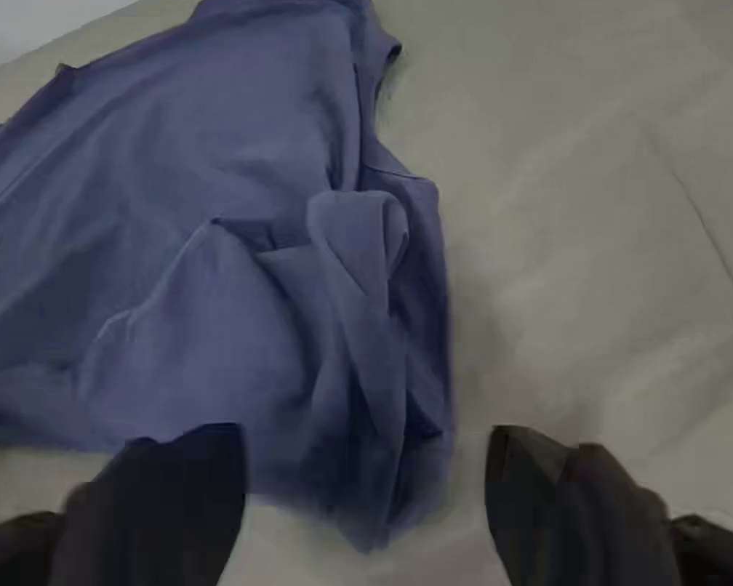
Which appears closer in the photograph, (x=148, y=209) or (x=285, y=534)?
(x=285, y=534)

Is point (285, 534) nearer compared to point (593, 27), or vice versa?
point (285, 534)

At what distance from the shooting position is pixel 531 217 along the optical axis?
0.20 meters

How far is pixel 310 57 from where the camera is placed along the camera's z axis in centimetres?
29.7

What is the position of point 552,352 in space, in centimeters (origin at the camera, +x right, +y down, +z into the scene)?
(7.7, 2.6, 16.0)

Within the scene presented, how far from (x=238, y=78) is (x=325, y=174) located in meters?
0.15

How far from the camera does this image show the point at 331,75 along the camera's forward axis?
0.28 metres

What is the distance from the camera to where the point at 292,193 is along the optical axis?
25.9cm

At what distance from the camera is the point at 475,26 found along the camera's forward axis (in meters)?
0.31

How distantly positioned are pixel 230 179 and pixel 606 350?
258 mm

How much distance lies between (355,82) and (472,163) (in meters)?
0.11

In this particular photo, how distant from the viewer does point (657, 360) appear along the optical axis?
0.15 meters

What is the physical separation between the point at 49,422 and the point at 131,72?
37.7 centimetres

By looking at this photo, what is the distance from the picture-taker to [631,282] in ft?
0.55

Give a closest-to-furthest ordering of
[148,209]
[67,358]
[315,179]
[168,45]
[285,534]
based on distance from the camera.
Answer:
1. [285,534]
2. [67,358]
3. [315,179]
4. [148,209]
5. [168,45]

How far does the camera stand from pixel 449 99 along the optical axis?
0.26 m

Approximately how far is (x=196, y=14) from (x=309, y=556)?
0.51 metres

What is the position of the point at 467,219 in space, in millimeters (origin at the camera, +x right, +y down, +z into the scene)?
(51, -36, 202)

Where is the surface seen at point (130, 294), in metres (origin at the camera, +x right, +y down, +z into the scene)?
(-0.135, 0.003, 0.212)

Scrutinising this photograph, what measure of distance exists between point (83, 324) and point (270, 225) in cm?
12.9

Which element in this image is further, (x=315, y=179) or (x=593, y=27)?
(x=593, y=27)

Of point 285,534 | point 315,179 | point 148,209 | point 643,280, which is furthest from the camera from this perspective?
point 148,209

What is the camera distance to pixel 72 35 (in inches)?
28.28
